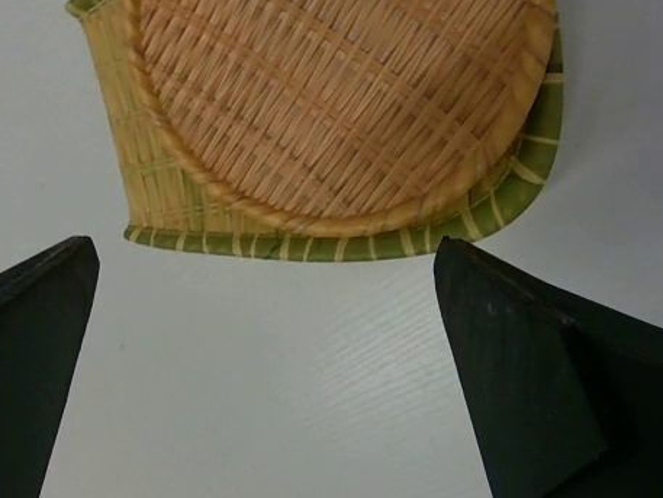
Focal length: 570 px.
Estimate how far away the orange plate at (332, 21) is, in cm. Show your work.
Physical size ≈ 17.0 cm
Edges: (126, 30), (552, 30)
Size in pixels = 552 − 126 = 426 px
Depth = focal length × physical size ÷ size in pixels = 570 × 17.0 ÷ 426 = 22.7 cm
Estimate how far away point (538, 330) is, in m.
0.091
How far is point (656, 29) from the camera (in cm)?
21.6
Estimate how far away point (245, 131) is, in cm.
25.4
